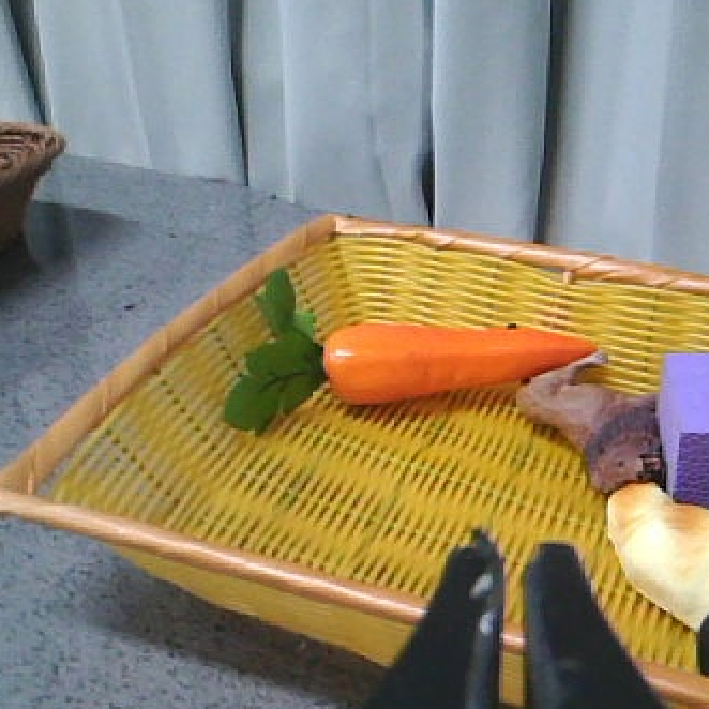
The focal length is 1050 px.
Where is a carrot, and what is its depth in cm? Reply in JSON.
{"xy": [378, 363], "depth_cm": 51.5}
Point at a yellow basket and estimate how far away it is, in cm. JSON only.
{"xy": [315, 528], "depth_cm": 45.3}
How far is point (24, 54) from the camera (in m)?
0.821
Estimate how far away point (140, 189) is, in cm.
78.8
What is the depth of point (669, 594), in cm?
40.6
